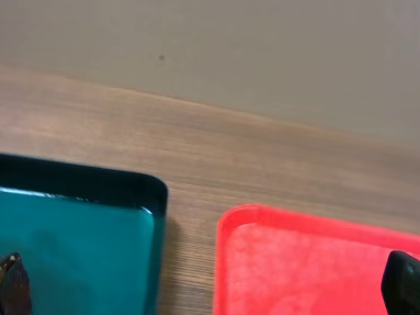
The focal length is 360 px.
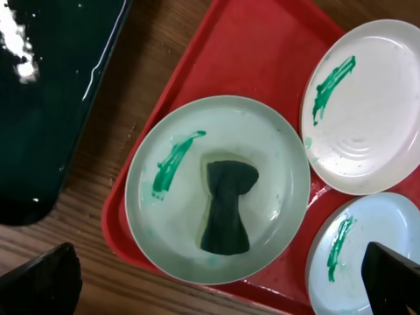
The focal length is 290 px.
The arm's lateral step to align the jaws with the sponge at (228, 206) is seven millimetres to the right.
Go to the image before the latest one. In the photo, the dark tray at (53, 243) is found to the left of the gripper.
